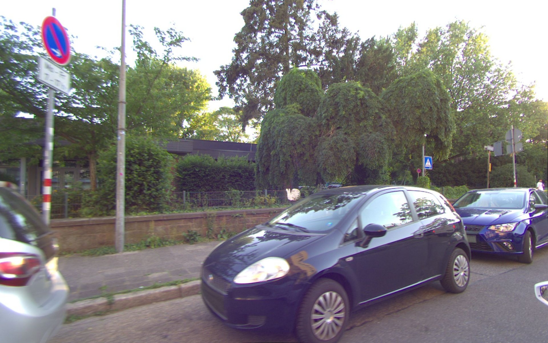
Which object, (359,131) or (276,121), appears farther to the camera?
(276,121)

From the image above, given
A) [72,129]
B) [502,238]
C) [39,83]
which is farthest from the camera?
[72,129]

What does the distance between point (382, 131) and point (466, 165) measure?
26.1m

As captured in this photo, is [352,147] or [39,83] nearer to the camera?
[39,83]

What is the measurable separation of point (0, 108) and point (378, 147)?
38.9 feet

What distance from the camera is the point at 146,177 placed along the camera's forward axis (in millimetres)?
6805

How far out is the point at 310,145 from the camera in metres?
12.0

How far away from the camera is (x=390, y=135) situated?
10542mm

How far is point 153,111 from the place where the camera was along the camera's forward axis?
9.69 meters

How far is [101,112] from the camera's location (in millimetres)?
8782

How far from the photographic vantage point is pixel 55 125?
8.67 m

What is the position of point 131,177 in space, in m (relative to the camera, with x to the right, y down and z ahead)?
(-3.41, 0.10, 6.62)

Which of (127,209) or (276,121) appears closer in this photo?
(127,209)

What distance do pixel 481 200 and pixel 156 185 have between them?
833 cm

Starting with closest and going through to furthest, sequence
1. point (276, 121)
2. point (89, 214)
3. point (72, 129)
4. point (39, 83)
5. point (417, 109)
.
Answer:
1. point (39, 83)
2. point (89, 214)
3. point (72, 129)
4. point (417, 109)
5. point (276, 121)

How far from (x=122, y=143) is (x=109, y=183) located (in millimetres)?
932

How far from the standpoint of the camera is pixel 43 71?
11.9ft

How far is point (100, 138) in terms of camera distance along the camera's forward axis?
9.24 meters

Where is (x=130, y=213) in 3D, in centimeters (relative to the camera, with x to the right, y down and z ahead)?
(-342, 91, 658)

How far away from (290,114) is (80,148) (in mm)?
7859

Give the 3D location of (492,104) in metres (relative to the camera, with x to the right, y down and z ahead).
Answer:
(19.59, -6.00, 25.40)

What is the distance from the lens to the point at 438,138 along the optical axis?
36.8 ft

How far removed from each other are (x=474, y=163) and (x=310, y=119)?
87.9 ft
